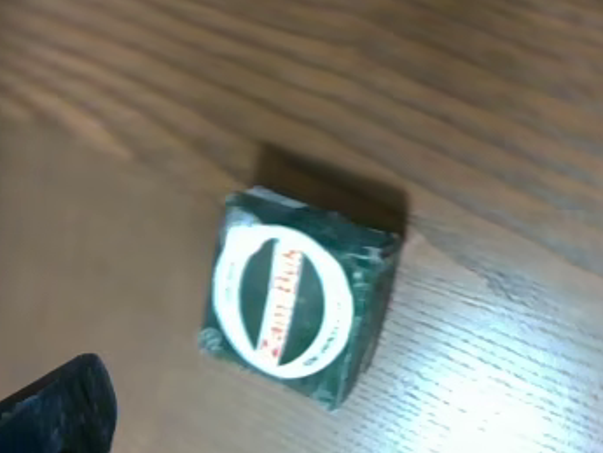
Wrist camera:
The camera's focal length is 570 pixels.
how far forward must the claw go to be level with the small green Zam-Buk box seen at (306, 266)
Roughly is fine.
about 9 centimetres

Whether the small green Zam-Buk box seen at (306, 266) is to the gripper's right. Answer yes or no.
no

